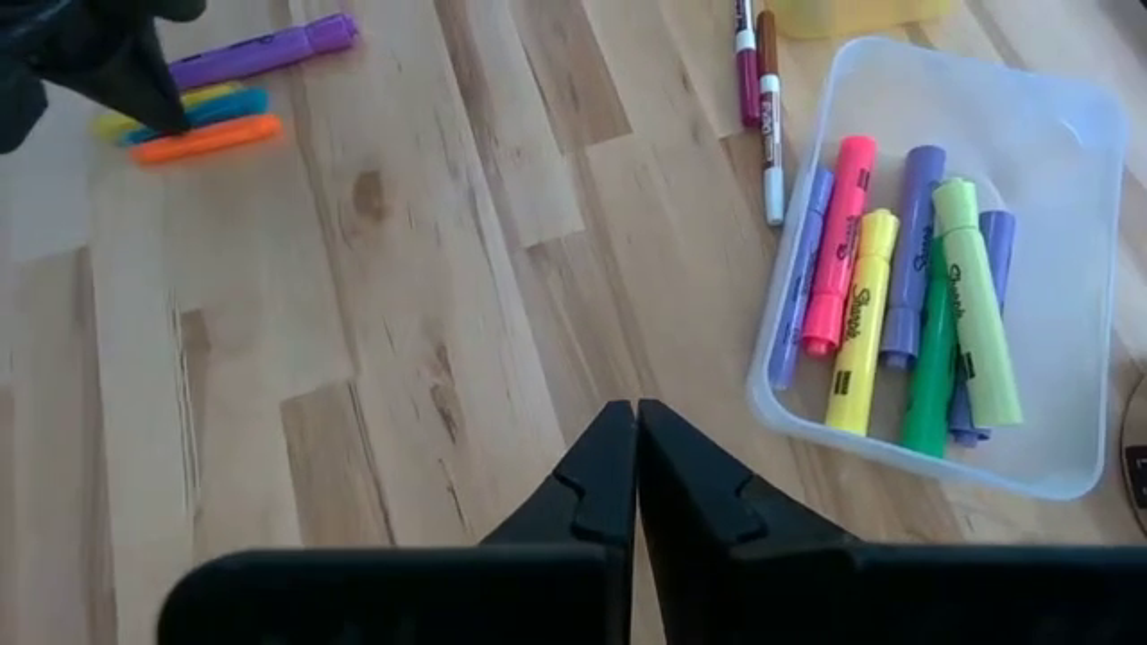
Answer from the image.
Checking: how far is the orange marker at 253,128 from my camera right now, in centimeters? around 33.2 cm
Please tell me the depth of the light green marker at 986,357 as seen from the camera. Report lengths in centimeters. around 25.3 cm
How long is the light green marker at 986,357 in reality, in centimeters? around 11.8 cm
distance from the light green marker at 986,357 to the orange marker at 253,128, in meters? around 0.396 m
